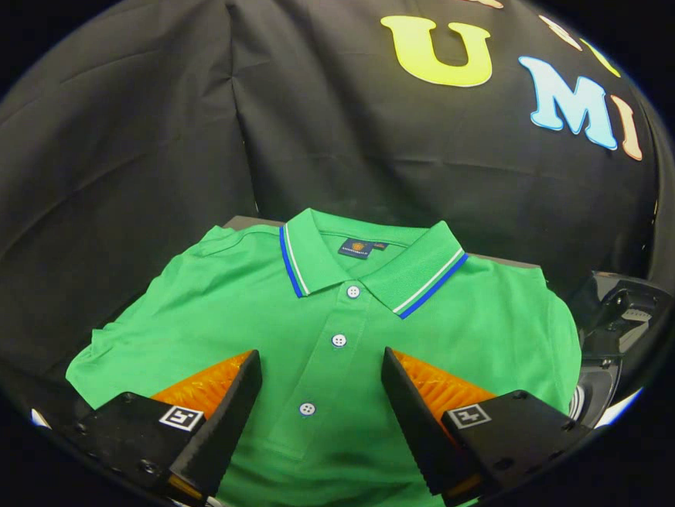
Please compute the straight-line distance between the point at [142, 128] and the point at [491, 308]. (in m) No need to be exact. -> 0.71 meters
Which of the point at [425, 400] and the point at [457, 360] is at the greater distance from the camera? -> the point at [457, 360]
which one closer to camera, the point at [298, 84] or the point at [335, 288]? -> the point at [335, 288]
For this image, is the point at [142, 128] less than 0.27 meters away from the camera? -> no
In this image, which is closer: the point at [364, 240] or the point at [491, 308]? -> the point at [491, 308]
